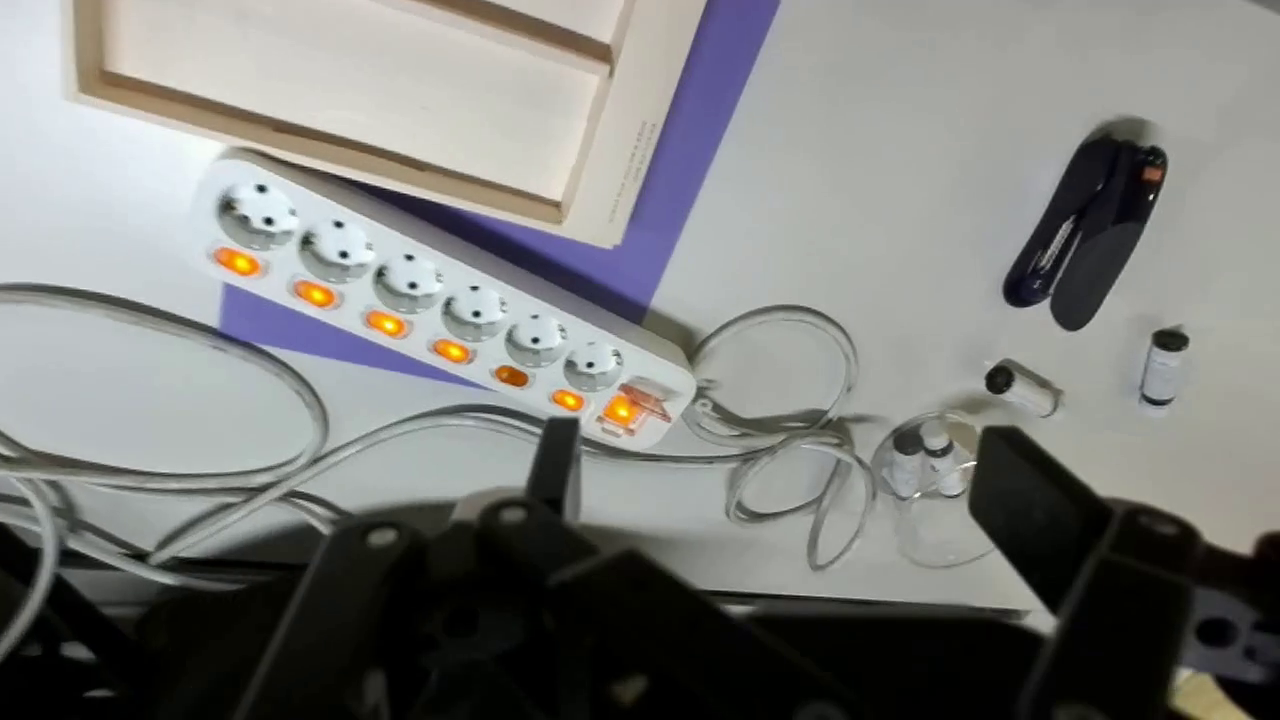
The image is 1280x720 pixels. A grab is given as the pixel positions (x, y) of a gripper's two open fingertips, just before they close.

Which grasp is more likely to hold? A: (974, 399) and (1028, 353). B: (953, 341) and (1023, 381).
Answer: A

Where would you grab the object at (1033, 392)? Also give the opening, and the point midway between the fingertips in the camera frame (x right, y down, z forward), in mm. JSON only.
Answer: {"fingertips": [[1001, 404], [1037, 365]], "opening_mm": 42, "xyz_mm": [309, 18, 605]}

